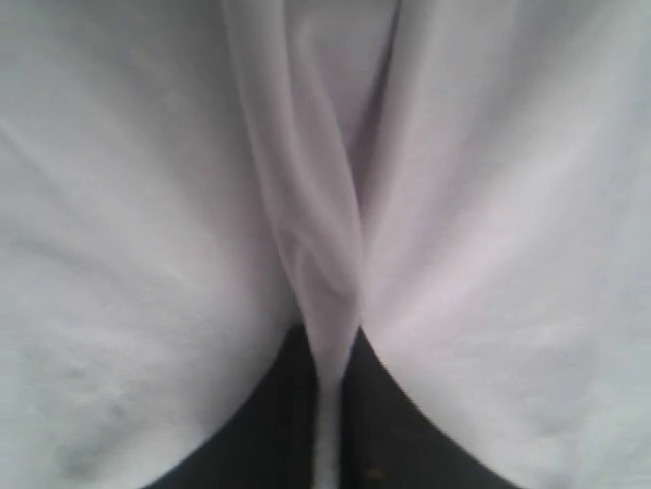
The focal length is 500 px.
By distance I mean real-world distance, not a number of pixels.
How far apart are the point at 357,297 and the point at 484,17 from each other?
0.214 feet

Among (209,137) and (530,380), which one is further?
(530,380)

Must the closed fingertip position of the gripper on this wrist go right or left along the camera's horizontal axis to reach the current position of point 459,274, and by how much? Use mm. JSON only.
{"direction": "right", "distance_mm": 31}

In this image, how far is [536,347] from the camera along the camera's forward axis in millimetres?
127

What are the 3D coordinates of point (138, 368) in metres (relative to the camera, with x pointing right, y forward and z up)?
(-0.046, 0.126, -0.035)

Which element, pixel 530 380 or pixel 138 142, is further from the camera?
pixel 530 380

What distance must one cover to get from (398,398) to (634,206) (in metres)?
0.073

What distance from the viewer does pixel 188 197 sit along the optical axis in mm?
113

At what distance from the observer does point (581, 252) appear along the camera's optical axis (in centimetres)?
11.8

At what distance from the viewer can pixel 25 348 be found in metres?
0.123

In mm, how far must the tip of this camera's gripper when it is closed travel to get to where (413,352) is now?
22

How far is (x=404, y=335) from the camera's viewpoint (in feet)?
0.410

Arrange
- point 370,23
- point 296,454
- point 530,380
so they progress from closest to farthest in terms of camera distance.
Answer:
point 296,454 < point 370,23 < point 530,380

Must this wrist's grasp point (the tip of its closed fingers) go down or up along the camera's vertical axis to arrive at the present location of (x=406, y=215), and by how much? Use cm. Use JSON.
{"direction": "up", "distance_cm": 3.6}

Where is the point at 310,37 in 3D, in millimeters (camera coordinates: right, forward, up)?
(-3, 99, 37)

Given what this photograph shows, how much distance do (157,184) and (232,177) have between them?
0.67 inches

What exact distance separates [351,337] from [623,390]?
7.8cm

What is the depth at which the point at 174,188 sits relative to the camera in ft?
0.369

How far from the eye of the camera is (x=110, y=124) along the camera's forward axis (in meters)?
0.107

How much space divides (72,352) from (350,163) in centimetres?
8.2

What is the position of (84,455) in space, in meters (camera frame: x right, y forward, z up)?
(-0.063, 0.134, -0.061)

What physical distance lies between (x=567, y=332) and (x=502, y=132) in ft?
0.177

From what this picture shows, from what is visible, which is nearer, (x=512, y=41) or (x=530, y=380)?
(x=512, y=41)

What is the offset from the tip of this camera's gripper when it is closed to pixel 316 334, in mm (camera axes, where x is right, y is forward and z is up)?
(-3, -9, 10)

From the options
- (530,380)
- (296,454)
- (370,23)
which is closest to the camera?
(296,454)

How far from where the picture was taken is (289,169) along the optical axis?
0.351ft

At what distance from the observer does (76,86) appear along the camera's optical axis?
105 millimetres
